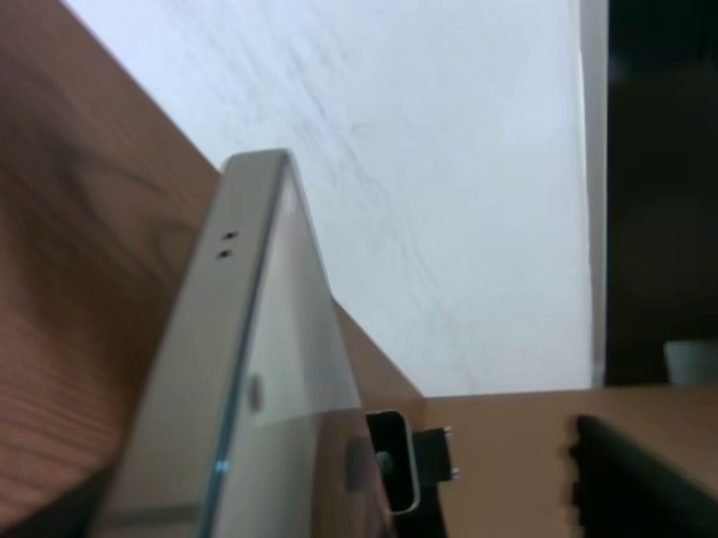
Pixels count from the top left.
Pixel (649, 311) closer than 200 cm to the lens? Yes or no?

yes

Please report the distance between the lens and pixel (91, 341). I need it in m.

around 0.366 m

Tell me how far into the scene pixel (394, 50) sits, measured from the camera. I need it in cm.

around 37.7 cm

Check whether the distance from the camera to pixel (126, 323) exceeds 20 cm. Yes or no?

yes

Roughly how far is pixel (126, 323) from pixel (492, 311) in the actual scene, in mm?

around 516 mm

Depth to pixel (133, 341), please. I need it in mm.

around 400 mm

